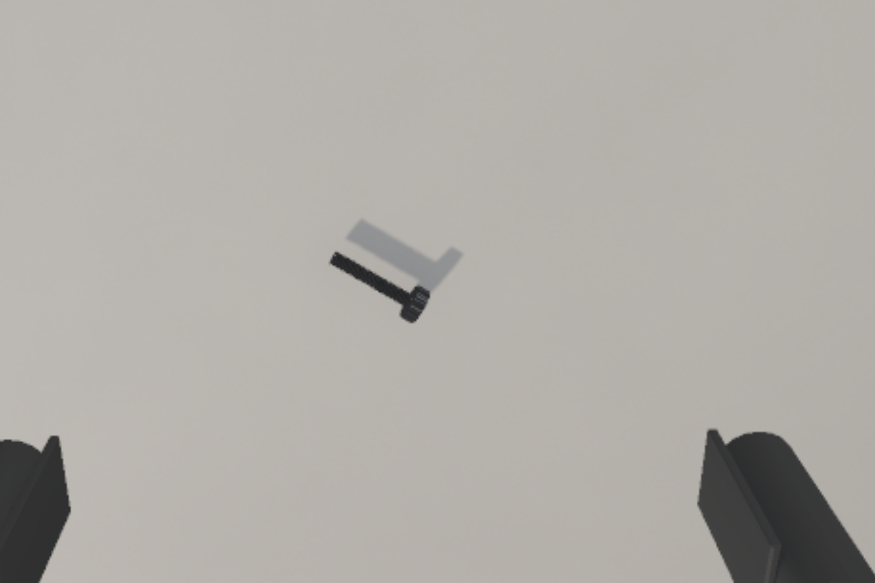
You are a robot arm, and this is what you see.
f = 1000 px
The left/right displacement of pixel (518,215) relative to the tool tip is 3 cm to the right.
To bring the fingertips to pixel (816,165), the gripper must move 8 cm to the right, 2 cm up and 6 cm forward.
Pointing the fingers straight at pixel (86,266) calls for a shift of 6 cm to the left and 0 cm up.
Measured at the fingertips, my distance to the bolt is 6 cm.
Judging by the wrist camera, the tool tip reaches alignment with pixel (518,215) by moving up.
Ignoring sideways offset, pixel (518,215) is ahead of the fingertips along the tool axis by 6 cm.
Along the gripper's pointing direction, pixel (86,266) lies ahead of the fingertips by 7 cm.
